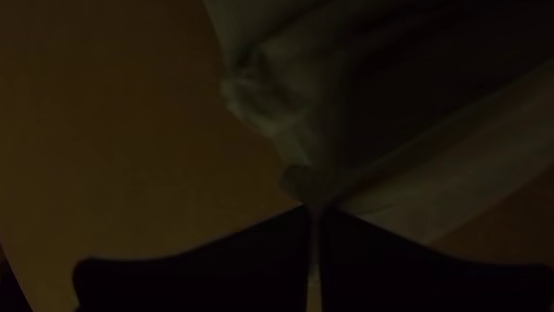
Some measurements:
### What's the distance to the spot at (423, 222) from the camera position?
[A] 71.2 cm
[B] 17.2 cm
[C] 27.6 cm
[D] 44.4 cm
B

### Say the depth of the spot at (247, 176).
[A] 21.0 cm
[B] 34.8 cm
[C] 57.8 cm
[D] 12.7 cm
A

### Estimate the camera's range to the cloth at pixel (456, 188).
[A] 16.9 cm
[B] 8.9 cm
A

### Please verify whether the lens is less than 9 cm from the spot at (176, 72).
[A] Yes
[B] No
B

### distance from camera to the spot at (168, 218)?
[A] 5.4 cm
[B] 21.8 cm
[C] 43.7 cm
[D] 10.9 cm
B

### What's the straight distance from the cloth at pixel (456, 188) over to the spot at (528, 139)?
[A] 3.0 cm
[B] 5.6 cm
B

